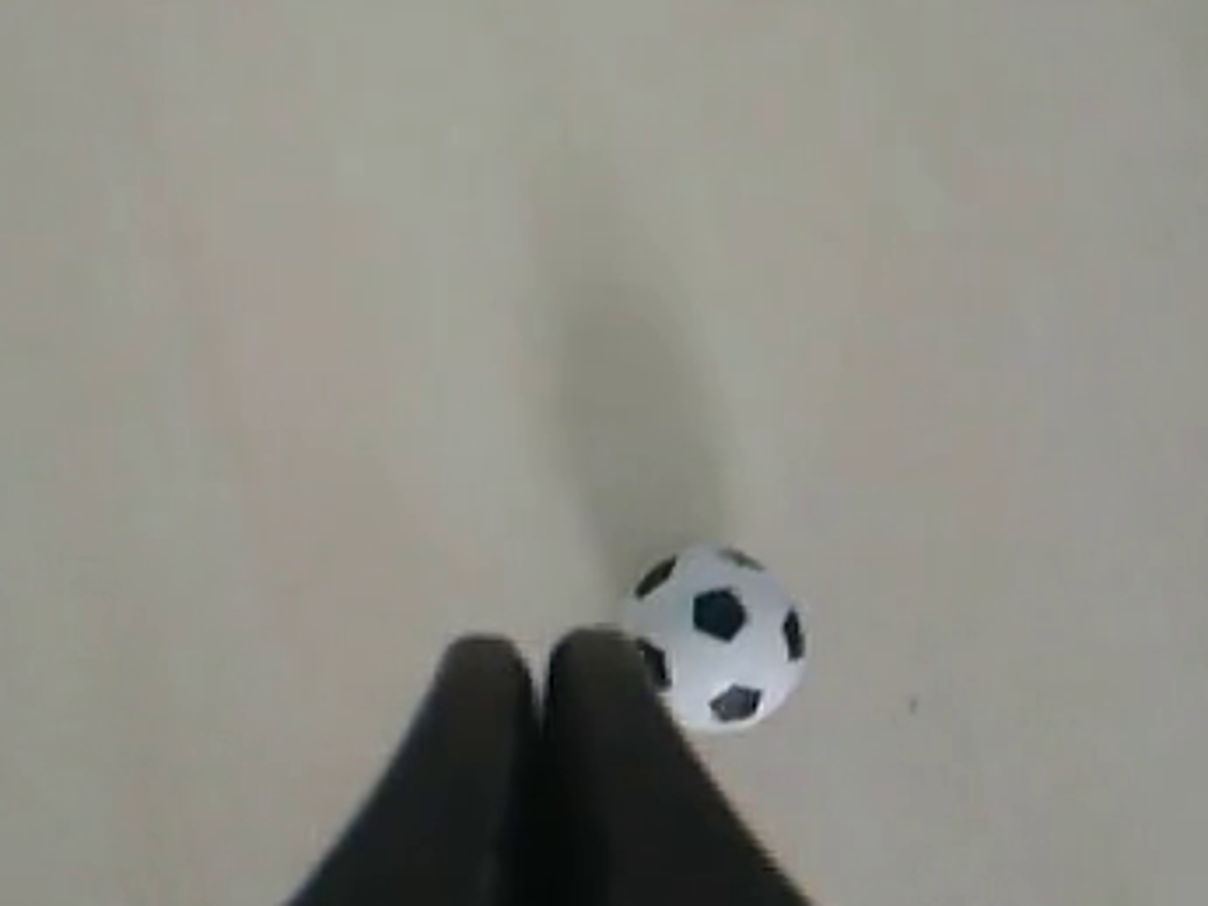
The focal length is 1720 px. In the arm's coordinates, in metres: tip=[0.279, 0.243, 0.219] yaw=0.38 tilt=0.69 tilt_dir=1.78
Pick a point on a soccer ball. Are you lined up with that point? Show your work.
Soccer ball: pixel (712, 617)
Spot straight below the gripper: (363, 833)
Error right in the picture ≈ 0.062 m
Error up in the picture ≈ 0.039 m
Picture right, in the arm's axes = (cos(yaw), sin(yaw)) = (cos(0.38), sin(0.38)) = (0.929, 0.371)
Picture up, in the arm's axes = (-sin(yaw), cos(yaw)) = (-0.371, 0.929)
Move = error right × picture right + error up × picture up = 0.062 × (0.929, 0.371) + 0.039 × (-0.371, 0.929) = (0.043, 0.059) m
Target = tip + move = (0.279, 0.243) + (0.043, 0.059) = (0.322, 0.302) m
Length of the move = √(0.043² + 0.059²) = 0.073 m
Lined up (within 0.02 m)? 0.073 ≥ 0.02, so no
